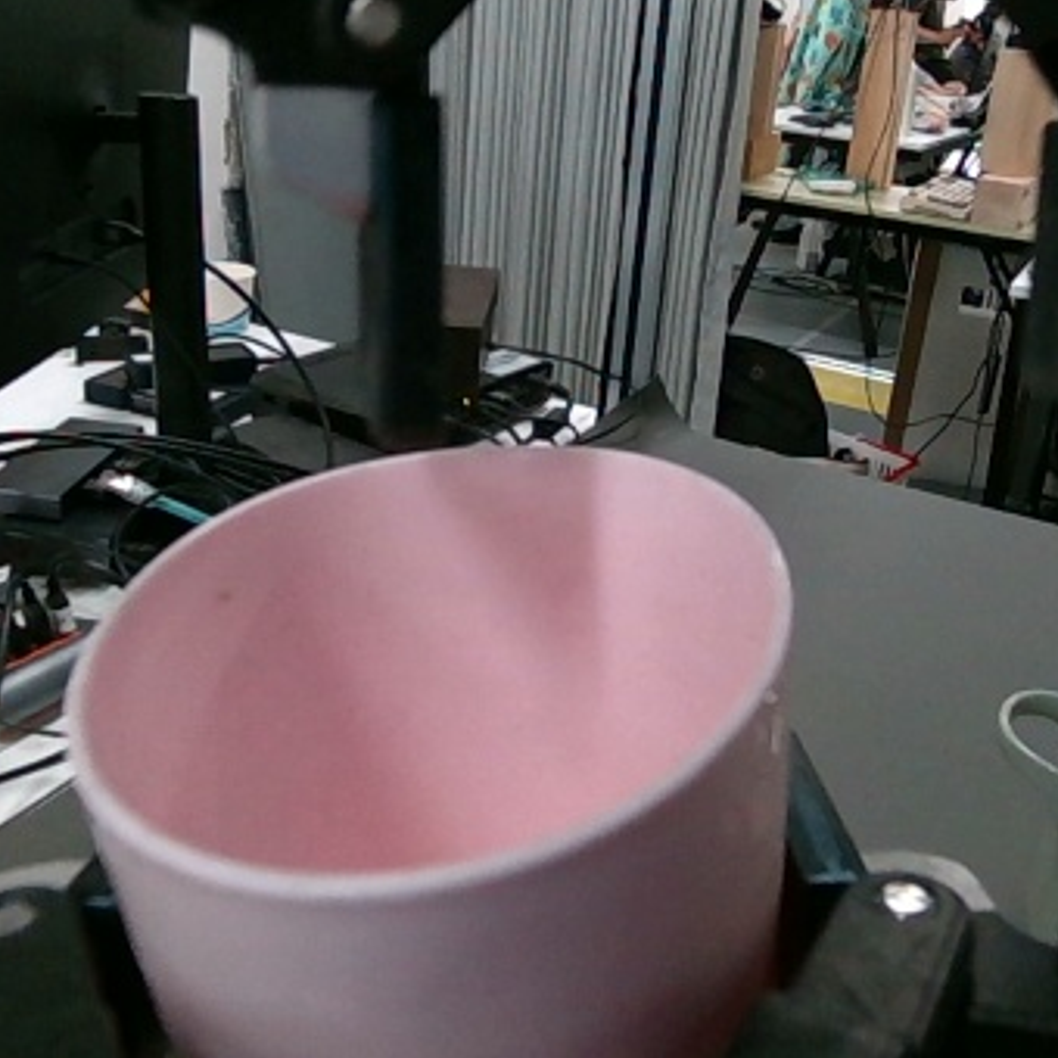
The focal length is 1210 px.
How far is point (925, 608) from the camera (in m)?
0.904
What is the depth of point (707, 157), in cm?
120.0
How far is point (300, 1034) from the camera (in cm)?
9.2
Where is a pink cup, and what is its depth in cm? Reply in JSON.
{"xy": [430, 735], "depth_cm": 14.9}
